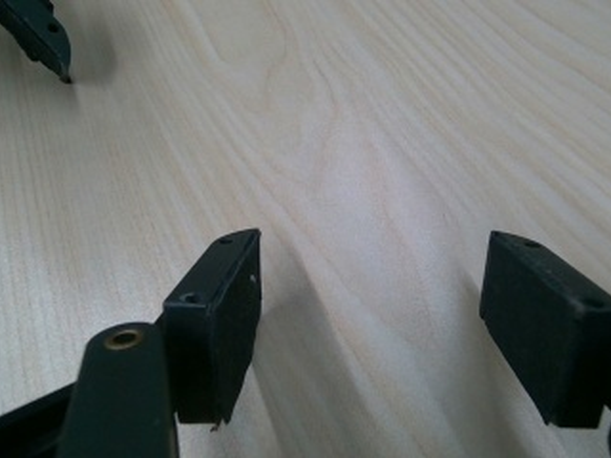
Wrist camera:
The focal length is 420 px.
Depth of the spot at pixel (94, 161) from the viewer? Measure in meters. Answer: 0.142 m
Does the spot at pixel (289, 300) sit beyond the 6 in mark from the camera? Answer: No
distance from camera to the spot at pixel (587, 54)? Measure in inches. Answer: 5.9 in
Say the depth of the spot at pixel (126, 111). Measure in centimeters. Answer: 15.4 cm
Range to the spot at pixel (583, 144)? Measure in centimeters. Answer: 13.0 cm
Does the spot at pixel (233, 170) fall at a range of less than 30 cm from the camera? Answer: Yes
